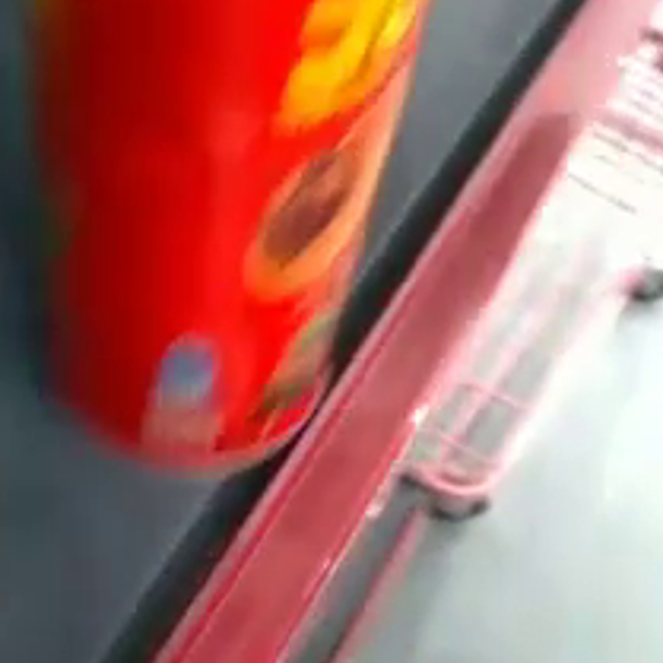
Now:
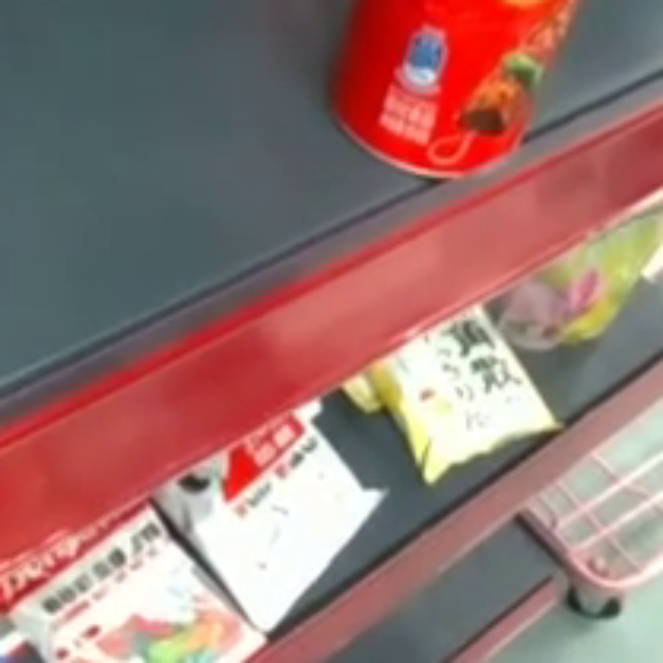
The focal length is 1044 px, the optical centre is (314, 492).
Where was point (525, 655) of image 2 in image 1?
[411, 583]
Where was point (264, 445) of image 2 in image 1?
hidden
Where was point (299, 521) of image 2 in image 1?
hidden
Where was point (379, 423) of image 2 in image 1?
hidden
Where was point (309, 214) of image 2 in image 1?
[104, 604]
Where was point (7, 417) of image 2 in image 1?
out of view
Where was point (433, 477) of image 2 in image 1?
hidden
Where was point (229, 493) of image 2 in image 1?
hidden
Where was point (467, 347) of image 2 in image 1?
hidden
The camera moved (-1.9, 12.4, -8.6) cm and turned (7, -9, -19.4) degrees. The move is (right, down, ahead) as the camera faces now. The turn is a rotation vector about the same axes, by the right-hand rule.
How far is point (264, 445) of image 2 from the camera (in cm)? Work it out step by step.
Match in image 1: hidden, so can't triangulate
Depth ≈ 71.0 cm
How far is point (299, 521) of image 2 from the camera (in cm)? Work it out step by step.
Match in image 1: hidden, so can't triangulate
Depth ≈ 70.7 cm
